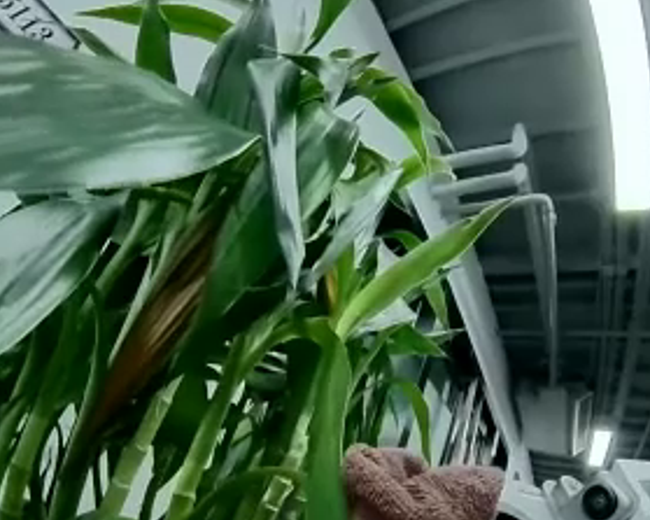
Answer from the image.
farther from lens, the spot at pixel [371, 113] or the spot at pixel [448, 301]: the spot at pixel [448, 301]
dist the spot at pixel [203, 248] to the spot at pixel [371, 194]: 11 centimetres
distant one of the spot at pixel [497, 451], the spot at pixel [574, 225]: the spot at pixel [497, 451]
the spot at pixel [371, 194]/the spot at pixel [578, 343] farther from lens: the spot at pixel [578, 343]
